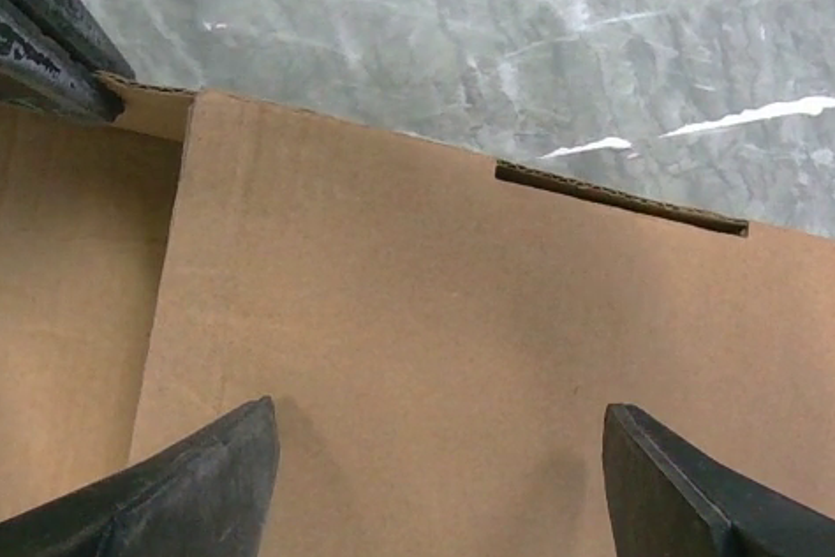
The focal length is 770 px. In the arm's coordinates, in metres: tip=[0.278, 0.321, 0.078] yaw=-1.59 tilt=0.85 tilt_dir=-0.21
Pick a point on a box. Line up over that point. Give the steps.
Box: pixel (222, 252)
Going straight down, the gripper lands at: (430, 412)
Gap right in the image ≈ -0.041 m
Gap up in the image ≈ 0.033 m
Image right, in the arm's axes = (cos(yaw), sin(yaw)) = (cos(-1.59), sin(-1.59)) = (-0.019, -1.000)
Image up, in the arm's axes = (-sin(yaw), cos(yaw)) = (1.000, -0.019)
Move = gap right × image right + gap up × image up = -0.041 × (-0.019, -1.000) + 0.033 × (1.000, -0.019) = (0.034, 0.040) m
Target = tip + move = (0.278, 0.321) + (0.034, 0.040) = (0.312, 0.361) m
Length of the move = √(0.034² + 0.040²) = 0.052 m
Lined up before the move (within 0.02 m)? 0.052 ≥ 0.02, so no
